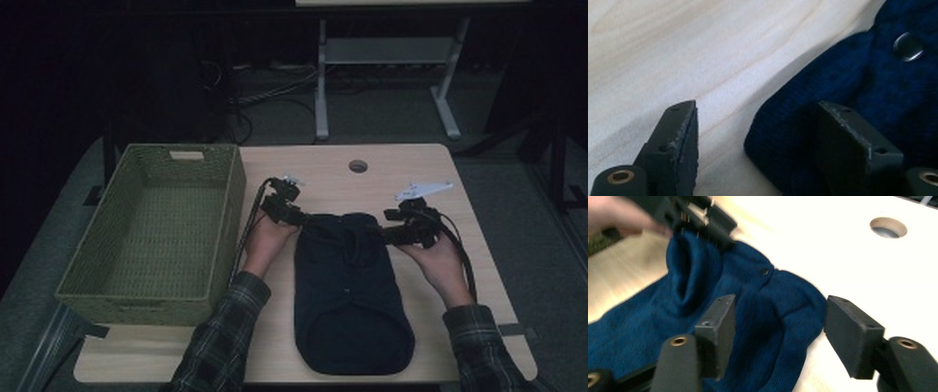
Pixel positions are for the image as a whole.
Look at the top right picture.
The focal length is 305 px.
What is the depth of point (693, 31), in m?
0.14
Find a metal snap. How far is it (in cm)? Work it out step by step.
Location: (907, 46)
Opposite edges: (897, 37), (918, 58)
Apparent size = sqrt((918 - 897)^2 + (58 - 37)^2) = 30 px
Actual size: about 1.2 cm
Depth = focal length * actual size / apparent size = 305 * 1.2 / 30 = 12.2 cm
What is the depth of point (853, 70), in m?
0.11
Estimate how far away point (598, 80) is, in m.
0.12
